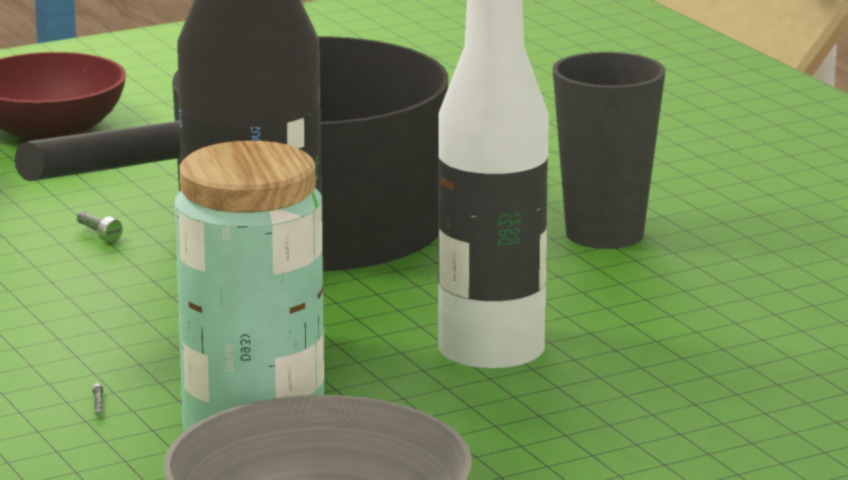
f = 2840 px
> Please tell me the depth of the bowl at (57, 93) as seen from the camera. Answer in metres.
about 1.98 metres
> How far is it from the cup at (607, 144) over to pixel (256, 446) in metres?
about 0.37 metres
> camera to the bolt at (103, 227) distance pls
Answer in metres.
about 1.74 metres
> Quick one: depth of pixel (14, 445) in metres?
about 1.49 metres
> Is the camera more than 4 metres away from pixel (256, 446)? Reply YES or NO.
NO
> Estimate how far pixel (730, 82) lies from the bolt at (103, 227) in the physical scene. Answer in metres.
about 0.52 metres
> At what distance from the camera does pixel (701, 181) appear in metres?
about 1.85 metres
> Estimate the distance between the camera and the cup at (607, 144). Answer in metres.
about 1.71 metres
